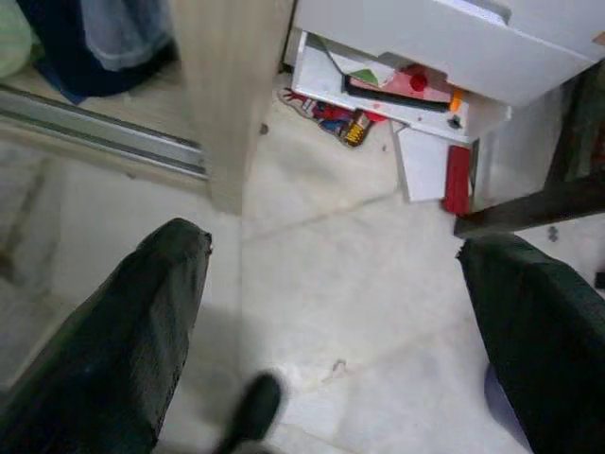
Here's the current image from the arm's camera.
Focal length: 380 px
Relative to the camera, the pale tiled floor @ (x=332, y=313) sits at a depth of 706 mm.
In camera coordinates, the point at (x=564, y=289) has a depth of 68 mm.
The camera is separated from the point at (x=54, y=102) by 562 mm.
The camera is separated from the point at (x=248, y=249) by 689 mm.
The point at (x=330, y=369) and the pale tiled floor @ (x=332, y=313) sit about 100 mm from each other.
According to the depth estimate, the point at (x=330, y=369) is 693 mm from the camera.
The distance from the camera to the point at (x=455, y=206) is 759 mm.
